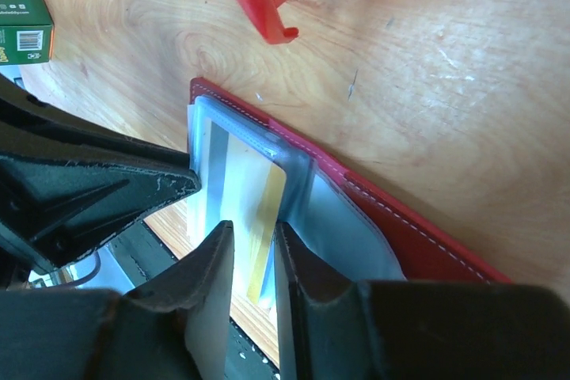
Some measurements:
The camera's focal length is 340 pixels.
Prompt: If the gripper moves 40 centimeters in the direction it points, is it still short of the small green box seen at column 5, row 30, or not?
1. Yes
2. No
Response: 2

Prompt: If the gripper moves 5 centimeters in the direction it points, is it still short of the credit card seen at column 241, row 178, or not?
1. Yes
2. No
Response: 2

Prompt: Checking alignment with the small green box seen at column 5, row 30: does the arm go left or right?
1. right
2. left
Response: 2

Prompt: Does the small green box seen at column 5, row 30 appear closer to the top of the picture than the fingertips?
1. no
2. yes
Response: 2

